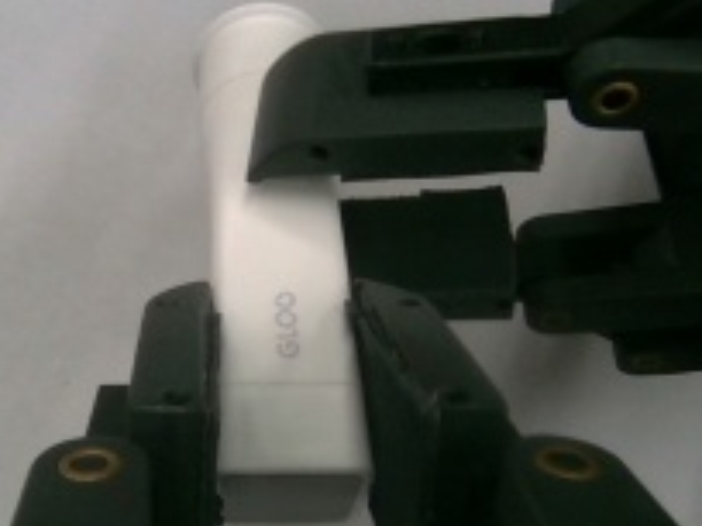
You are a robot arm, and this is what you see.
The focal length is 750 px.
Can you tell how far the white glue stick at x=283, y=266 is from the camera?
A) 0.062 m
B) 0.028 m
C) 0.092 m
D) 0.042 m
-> C
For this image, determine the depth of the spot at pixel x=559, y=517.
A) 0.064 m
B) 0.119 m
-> A
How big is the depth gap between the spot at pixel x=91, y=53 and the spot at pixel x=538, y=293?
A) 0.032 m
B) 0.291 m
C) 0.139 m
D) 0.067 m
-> D
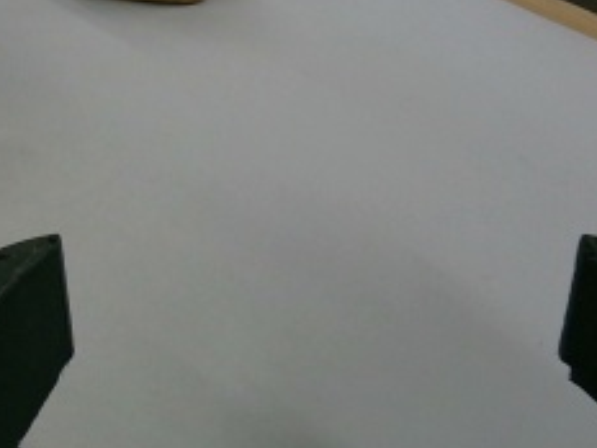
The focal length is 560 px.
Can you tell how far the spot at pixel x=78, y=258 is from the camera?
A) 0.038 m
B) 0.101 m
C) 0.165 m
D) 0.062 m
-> C
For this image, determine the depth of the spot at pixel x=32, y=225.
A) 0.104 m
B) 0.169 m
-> B
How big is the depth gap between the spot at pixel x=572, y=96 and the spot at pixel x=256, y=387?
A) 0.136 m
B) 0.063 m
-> A
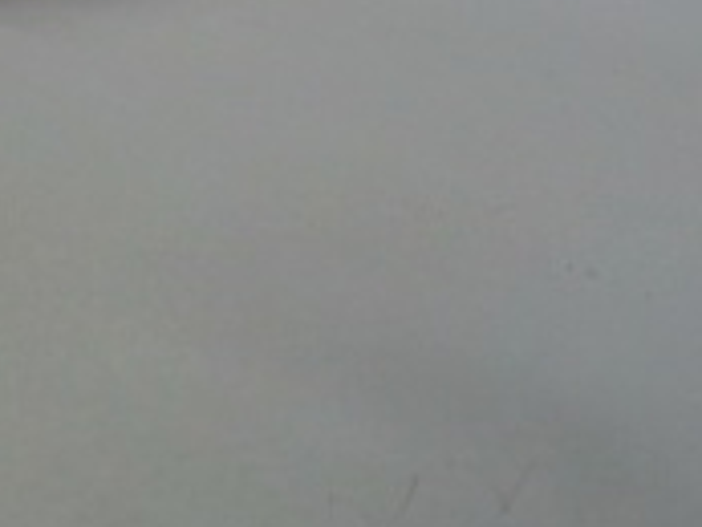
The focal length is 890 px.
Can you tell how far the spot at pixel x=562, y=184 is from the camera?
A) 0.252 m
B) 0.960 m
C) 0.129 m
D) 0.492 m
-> A
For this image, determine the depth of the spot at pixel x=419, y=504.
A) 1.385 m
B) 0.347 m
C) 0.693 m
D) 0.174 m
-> D
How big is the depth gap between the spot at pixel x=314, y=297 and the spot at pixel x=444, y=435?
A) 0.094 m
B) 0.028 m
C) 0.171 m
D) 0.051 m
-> B
